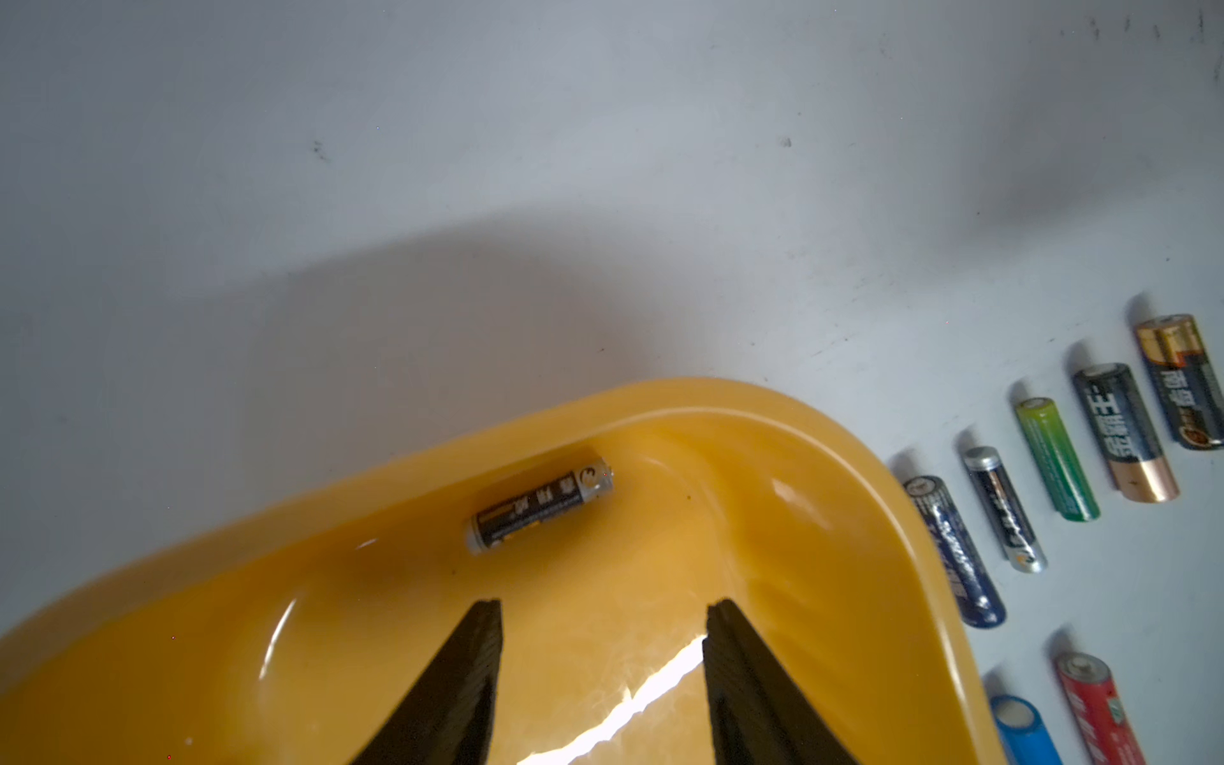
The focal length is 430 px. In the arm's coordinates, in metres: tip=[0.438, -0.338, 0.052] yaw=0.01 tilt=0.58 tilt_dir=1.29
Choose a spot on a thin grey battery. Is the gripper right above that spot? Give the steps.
Thin grey battery: at (996, 492)
Where the gripper would land: (586, 565)
Error right in the picture ≈ 0.145 m
Error up in the picture ≈ 0.017 m
Picture right, in the arm's axes = (cos(yaw), sin(yaw)) = (cos(0.01), sin(0.01)) = (1.000, 0.010)
Picture up, in the arm's axes = (-sin(yaw), cos(yaw)) = (-0.010, 1.000)
Move = error right × picture right + error up × picture up = 0.145 × (1.000, 0.010) + 0.017 × (-0.010, 1.000) = (0.145, 0.018) m
Goal = tip + move = (0.438, -0.338) + (0.145, 0.018) = (0.583, -0.320) m
Length of the move = √(0.145² + 0.018²) = 0.146 m
Lined up (within 0.02 m)? 0.146 ≥ 0.02, so no
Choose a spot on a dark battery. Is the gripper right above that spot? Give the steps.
Dark battery: at (979, 601)
Where the gripper would land: (586, 565)
Error right in the picture ≈ 0.134 m
Error up in the picture ≈ -0.016 m
Picture right, in the arm's axes = (cos(yaw), sin(yaw)) = (cos(0.01), sin(0.01)) = (1.000, 0.010)
Picture up, in the arm's axes = (-sin(yaw), cos(yaw)) = (-0.010, 1.000)
Move = error right × picture right + error up × picture up = 0.134 × (1.000, 0.010) + (-0.016) × (-0.010, 1.000) = (0.134, -0.015) m
Goal = tip + move = (0.438, -0.338) + (0.134, -0.015) = (0.572, -0.353) m
Length of the move = √(0.134² + (-0.015)²) = 0.135 m
Lined up (within 0.02 m)? 0.135 ≥ 0.02, so no
